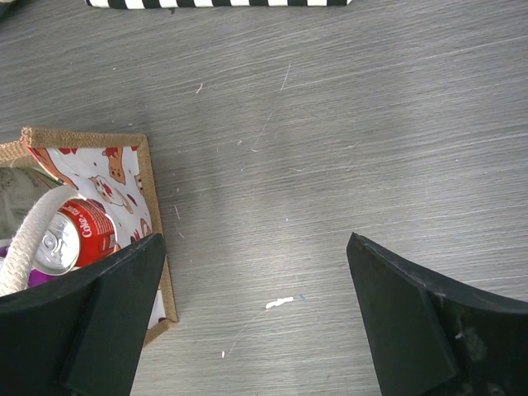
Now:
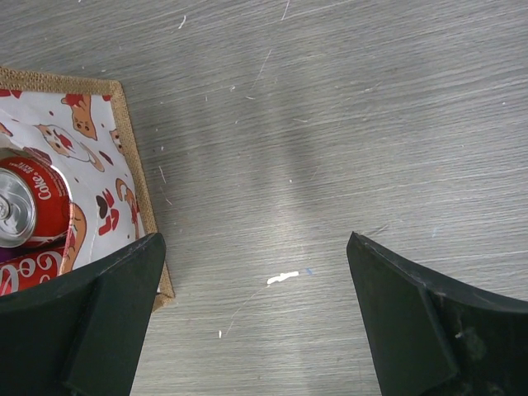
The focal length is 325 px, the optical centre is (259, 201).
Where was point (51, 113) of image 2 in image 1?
[95, 164]
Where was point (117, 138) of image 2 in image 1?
[140, 181]
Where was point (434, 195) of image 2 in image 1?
[405, 232]
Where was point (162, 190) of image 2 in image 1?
[176, 225]
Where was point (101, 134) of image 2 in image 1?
[128, 179]
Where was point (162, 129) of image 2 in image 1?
[179, 173]
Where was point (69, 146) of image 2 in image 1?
[110, 193]
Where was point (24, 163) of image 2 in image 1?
[72, 207]
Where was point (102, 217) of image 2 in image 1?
hidden
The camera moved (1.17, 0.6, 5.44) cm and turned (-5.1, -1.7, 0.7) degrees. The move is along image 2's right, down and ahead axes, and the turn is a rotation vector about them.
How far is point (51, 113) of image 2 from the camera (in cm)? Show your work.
In image 1: (95, 164)
Lens distortion: small
With the camera's turn undone = (95, 164) rotated by (5.1, 1.7, -0.7) degrees = (104, 137)
Shift in x = 104 − 51 = 53 px
Pixels from centre = 104 − 259 = -155 px
Depth = (focal length × move right − pixels from centre × move ahead) ÷ shift = (325 × 1.17 − (-155) × 5.44) ÷ 53 = (380.25 − (-843.2)) ÷ 53 = 1223.45 ÷ 53 = 23.1 cm
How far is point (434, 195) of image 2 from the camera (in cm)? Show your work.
In image 1: (405, 232)
Lens distortion: small
With the camera's turn undone = (405, 232) rotated by (5.1, 1.7, -0.7) degrees = (416, 201)
Shift in x = 416 − 434 = -18 px
Pixels from centre = 416 − 259 = 157 px
Depth = (focal length × move right − pixels from centre × move ahead) ÷ shift = (325 × 1.17 − 157 × 5.44) ÷ (-18) = (380.25 − 854.08) ÷ (-18) = -473.83 ÷ (-18) = 26.3 cm
